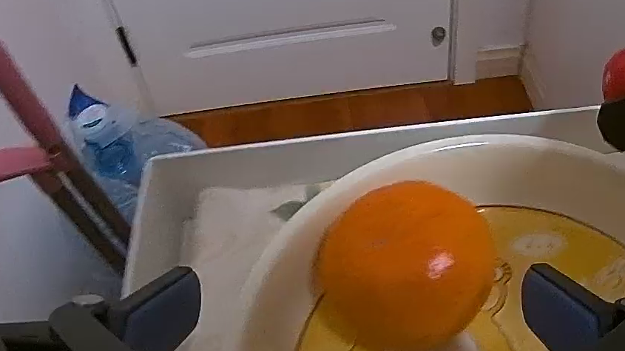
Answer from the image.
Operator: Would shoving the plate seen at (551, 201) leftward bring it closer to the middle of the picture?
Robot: yes
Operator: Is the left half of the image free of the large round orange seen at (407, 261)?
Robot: yes
